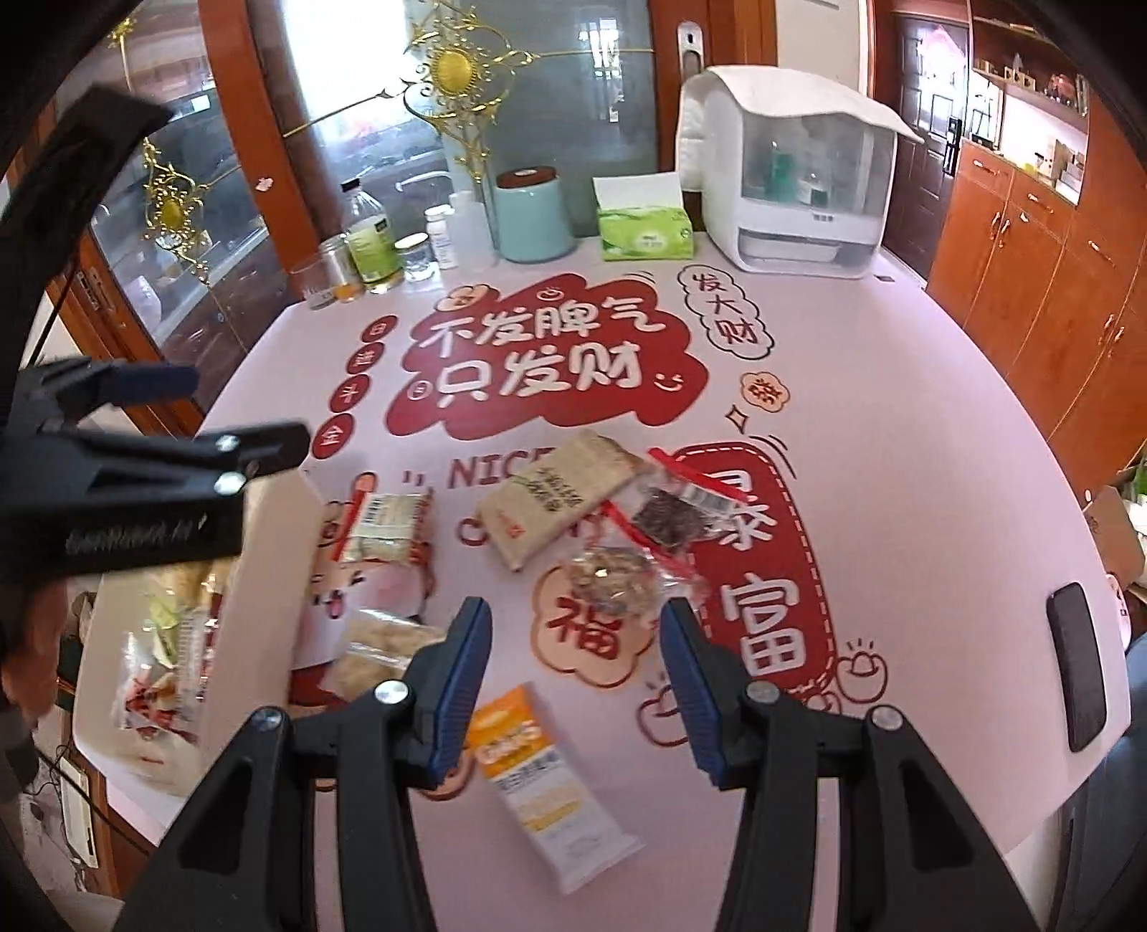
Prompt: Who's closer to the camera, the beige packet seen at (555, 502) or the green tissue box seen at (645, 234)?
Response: the beige packet

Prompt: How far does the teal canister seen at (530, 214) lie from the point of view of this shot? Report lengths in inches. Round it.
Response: 20in

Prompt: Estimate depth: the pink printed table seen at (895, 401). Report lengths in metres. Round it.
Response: 0.36m

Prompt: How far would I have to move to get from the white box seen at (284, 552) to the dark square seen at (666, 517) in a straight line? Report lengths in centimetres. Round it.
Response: 28cm

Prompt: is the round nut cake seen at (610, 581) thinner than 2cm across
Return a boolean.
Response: false

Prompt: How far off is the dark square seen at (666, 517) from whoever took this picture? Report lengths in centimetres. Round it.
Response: 29cm

